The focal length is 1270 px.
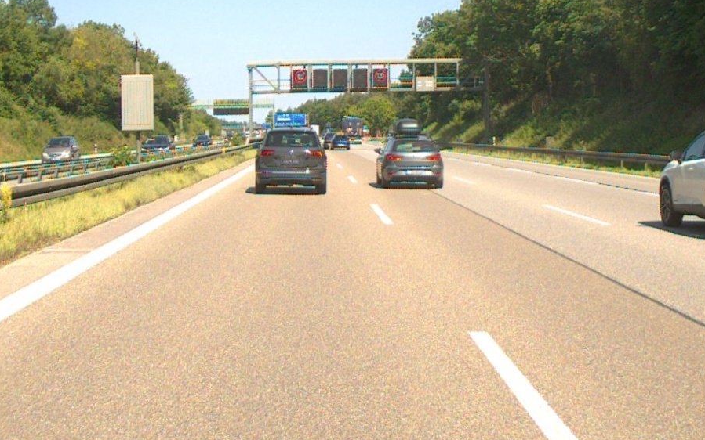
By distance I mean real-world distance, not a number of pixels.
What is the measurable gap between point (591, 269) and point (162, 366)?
729 cm

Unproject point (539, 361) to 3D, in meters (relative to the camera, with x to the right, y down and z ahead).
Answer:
(1.27, 0.92, 8.76)

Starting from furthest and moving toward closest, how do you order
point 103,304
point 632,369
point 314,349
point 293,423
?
point 103,304 > point 314,349 > point 632,369 > point 293,423

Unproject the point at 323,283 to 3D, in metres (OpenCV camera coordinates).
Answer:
(-0.30, 0.62, 13.10)

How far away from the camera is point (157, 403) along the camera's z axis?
7215 mm

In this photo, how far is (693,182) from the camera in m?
20.2

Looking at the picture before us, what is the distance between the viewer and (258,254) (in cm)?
1605

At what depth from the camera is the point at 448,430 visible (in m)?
6.70

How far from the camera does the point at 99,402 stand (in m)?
7.26

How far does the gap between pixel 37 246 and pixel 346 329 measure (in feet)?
24.6

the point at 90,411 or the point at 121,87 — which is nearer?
the point at 90,411

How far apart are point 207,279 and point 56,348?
14.2 ft

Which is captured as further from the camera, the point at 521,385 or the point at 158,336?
the point at 158,336

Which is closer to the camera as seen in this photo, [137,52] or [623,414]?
[623,414]

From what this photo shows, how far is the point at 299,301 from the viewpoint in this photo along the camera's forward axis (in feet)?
38.3

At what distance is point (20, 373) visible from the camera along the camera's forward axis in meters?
8.15

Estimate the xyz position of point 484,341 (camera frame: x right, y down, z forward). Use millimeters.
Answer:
(978, 861, 9537)

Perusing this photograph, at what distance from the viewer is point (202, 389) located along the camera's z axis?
7707mm

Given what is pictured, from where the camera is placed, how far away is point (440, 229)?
20.6 meters

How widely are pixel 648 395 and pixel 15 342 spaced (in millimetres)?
4510

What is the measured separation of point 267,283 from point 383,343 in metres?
3.76

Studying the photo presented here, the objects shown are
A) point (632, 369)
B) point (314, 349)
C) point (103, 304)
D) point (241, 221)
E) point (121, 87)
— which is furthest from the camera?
point (121, 87)

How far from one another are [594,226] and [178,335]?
12555mm
